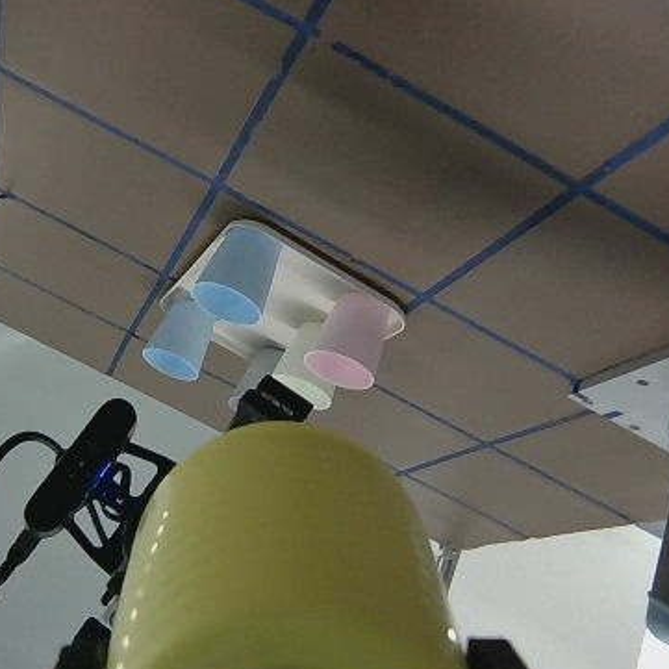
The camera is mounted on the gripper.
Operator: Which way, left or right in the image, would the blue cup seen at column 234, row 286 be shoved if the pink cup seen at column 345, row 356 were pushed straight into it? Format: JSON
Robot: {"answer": "left"}
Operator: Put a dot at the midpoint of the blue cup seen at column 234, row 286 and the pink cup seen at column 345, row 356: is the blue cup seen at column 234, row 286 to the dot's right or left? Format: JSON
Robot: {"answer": "left"}
